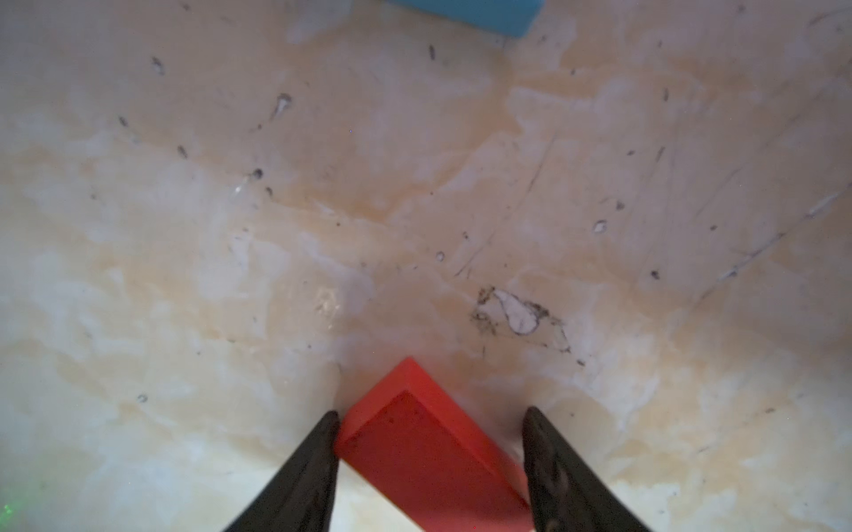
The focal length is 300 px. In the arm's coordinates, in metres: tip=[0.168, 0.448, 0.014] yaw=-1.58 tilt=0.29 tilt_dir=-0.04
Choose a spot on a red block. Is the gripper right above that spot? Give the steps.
Red block: pixel (409, 440)
Spot straight below the gripper: (428, 432)
Error right in the image ≈ -0.005 m
Error up in the image ≈ 0.007 m, after correcting for the viewing angle (in raw pixels, the point is below the landing spot)
Image right, in the arm's axes = (cos(yaw), sin(yaw)) = (cos(-1.58), sin(-1.58)) = (-0.009, -1.000)
Image up, in the arm's axes = (-sin(yaw), cos(yaw)) = (1.000, -0.009)
Move = error right × image right + error up × image up = -0.005 × (-0.009, -1.000) + 0.007 × (1.000, -0.009) = (0.007, 0.005) m
Goal = tip + move = (0.168, 0.448) + (0.007, 0.005) = (0.175, 0.453) m
Length of the move = √(0.007² + 0.005²) = 0.009 m
Lined up (within 0.02 m)? 0.009 < 0.02, so yes
